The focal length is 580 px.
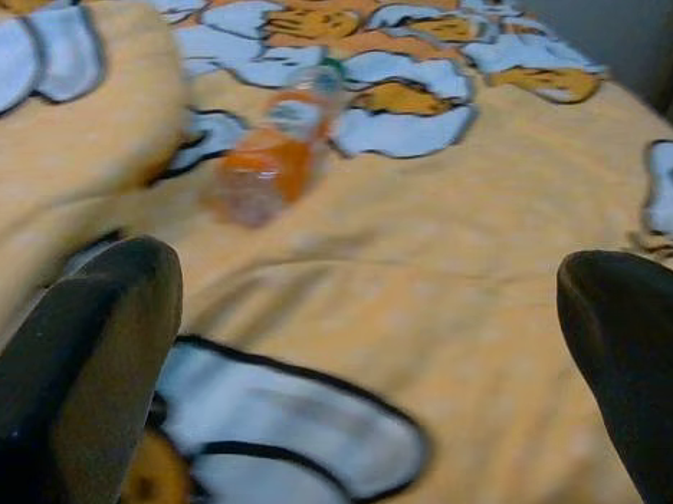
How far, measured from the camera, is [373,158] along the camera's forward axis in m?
0.424

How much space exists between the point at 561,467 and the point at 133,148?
275 mm

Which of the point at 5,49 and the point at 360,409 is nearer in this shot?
the point at 360,409

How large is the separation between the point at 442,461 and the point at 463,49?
0.520 metres

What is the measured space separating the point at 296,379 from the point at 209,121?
9.30 inches

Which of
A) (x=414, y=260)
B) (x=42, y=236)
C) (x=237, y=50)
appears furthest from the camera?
(x=237, y=50)

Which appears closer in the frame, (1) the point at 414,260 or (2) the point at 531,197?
(1) the point at 414,260

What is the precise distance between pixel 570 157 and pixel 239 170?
0.276 meters

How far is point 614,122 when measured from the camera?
0.550 meters

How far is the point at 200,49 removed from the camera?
0.582 m

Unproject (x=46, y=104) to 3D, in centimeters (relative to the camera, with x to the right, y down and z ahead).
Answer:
(-18.2, -9.3, 36.1)

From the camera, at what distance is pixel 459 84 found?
1.897 feet

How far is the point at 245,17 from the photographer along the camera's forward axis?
0.688 m

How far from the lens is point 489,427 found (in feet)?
0.976

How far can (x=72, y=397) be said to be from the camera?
0.062 m

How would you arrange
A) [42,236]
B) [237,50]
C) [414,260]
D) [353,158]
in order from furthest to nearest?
1. [237,50]
2. [353,158]
3. [414,260]
4. [42,236]

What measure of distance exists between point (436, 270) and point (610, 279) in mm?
258

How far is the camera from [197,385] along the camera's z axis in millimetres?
281

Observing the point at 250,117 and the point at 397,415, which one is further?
the point at 250,117

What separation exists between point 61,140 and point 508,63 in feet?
1.670

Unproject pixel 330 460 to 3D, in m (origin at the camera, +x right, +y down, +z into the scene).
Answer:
(-0.003, 0.098, 0.284)

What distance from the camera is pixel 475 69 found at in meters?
0.622

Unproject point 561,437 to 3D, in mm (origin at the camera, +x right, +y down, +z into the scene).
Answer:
(111, 92, 300)
